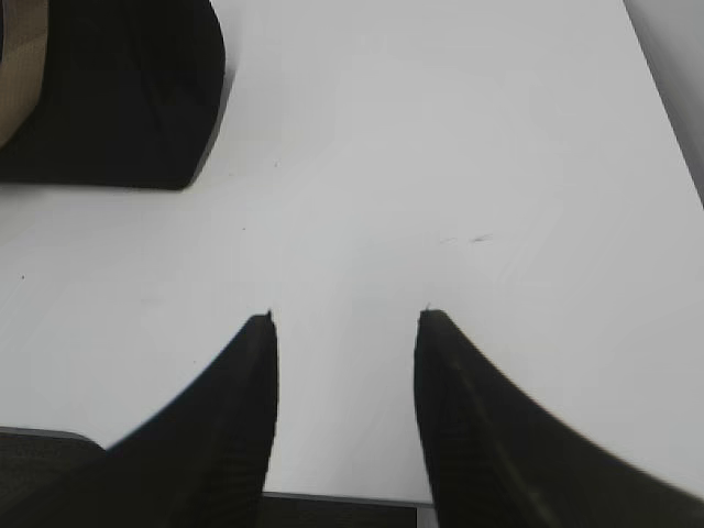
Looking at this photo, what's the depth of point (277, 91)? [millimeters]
It's roughly 465 millimeters from the lens.
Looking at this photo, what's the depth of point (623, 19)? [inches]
Roughly 20.2 inches from the viewpoint.
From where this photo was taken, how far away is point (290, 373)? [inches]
Point (290, 373) sits about 13.3 inches away.
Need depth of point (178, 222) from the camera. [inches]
It's 15.5 inches away.
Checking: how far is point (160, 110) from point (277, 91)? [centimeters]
That's roughly 13.2 centimeters.
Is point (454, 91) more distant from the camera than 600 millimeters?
No.
